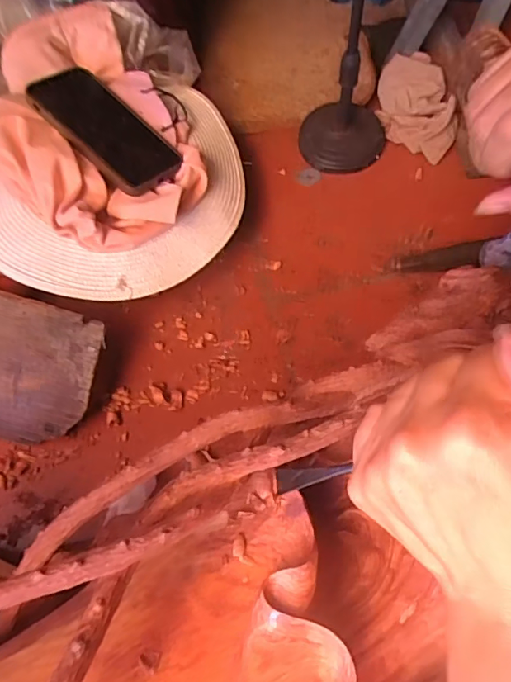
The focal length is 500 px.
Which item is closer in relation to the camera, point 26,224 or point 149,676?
point 149,676

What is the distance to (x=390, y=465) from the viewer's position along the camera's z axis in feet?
0.577

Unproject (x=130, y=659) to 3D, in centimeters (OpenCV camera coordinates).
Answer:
(-5.5, 14.1, 21.4)

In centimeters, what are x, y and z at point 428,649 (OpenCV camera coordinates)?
(8.7, 15.4, 24.3)

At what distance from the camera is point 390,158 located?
2.143 ft

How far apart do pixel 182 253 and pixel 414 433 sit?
396 mm

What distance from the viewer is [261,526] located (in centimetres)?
25.1

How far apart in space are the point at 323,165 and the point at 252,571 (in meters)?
0.539

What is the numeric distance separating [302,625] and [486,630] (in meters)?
0.079

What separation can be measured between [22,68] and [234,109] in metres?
0.266

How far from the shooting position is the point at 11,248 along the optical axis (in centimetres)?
50.6

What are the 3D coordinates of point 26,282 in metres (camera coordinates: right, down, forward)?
(-0.224, -0.056, 0.490)

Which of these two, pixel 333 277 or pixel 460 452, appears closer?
pixel 460 452

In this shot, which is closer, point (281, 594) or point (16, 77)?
point (281, 594)

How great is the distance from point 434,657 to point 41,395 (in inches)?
15.58

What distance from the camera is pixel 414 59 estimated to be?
66.0 centimetres

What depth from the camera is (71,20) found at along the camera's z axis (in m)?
0.554

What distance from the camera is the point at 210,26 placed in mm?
735

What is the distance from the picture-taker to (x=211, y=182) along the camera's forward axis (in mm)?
555

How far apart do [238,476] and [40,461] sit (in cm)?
33.5

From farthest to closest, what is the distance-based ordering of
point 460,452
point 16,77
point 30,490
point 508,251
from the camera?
point 16,77
point 30,490
point 508,251
point 460,452

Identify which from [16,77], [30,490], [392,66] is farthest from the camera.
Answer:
[392,66]

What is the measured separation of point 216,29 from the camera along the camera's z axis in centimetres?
73.9
